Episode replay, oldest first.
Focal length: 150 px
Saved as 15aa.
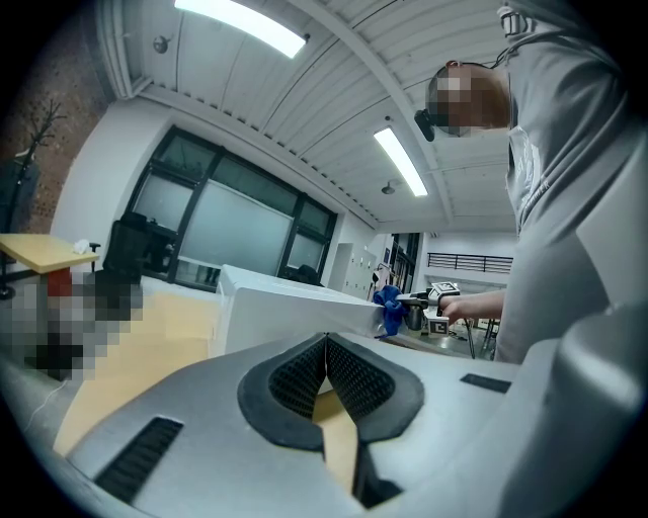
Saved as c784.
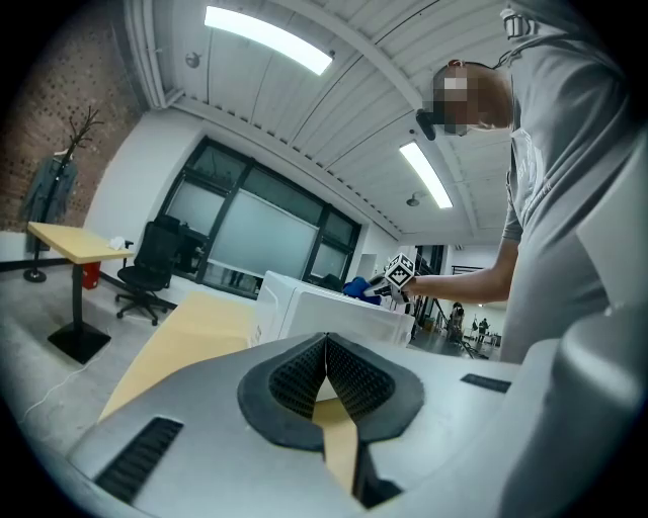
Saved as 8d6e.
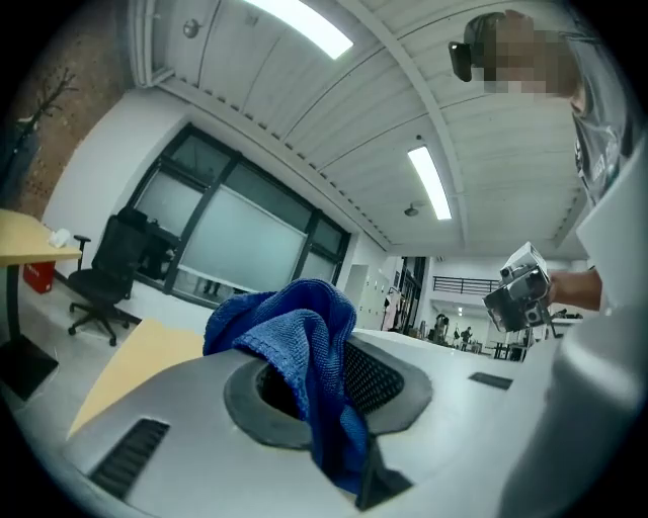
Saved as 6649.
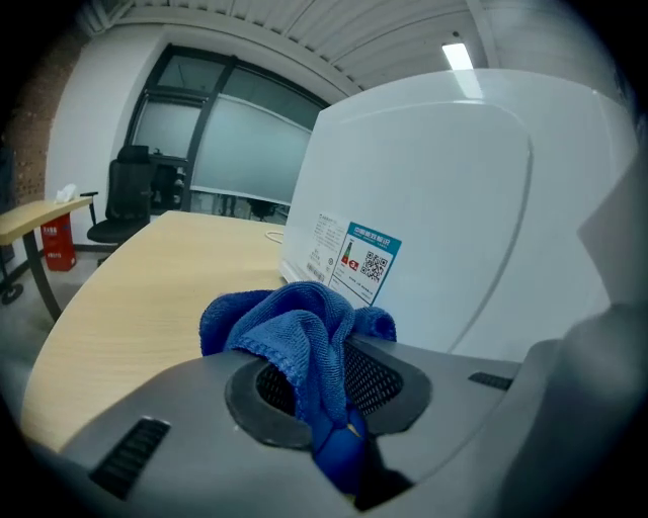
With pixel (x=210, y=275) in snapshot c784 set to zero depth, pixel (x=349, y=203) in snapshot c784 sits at ninety-one centimetres.
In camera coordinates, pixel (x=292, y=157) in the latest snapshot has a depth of two hundred ten centimetres.
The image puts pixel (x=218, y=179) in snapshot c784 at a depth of two hundred five centimetres.
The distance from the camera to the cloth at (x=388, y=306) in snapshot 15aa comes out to forty-four centimetres.
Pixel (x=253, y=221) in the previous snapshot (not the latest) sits two hundred twenty-four centimetres from the camera.
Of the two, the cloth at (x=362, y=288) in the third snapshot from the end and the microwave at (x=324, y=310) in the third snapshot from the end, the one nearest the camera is the microwave.
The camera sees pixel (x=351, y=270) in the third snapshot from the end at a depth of three hundred thirty-five centimetres.
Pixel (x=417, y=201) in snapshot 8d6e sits two hundred twenty-eight centimetres from the camera.
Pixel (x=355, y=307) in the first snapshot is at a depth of thirty-seven centimetres.
